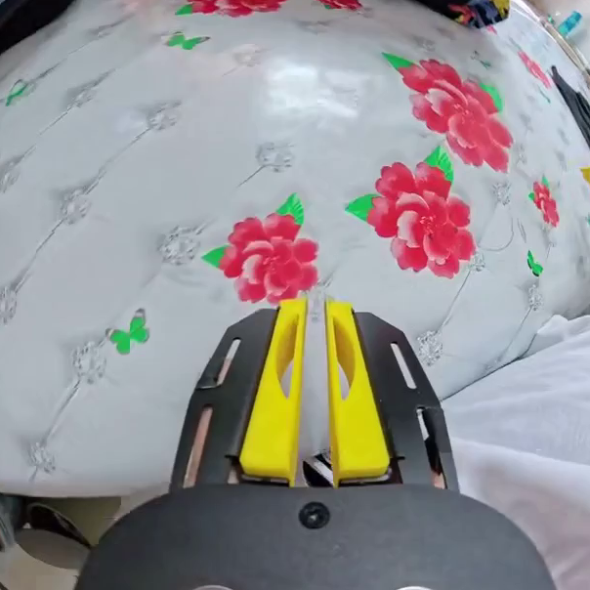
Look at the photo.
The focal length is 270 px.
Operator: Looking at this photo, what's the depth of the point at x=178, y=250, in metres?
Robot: Approximately 0.207m.
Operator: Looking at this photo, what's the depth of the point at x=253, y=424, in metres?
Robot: Approximately 0.071m.
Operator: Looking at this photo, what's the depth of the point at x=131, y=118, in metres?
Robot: Approximately 0.209m.
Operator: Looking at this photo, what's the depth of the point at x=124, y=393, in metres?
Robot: Approximately 0.187m.
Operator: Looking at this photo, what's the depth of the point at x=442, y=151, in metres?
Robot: Approximately 0.260m.
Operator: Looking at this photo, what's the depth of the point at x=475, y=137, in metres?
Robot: Approximately 0.274m.
